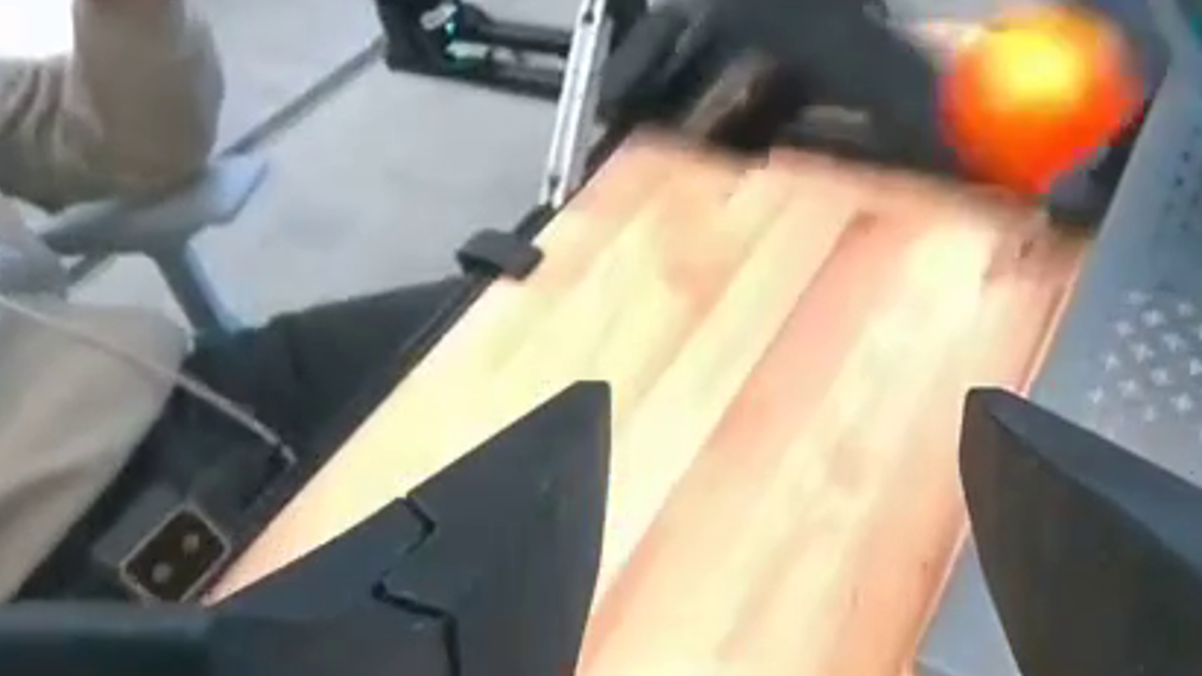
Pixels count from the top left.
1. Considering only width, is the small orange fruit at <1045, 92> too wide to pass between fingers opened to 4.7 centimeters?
No.
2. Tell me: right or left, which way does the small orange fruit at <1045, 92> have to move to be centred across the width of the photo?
left
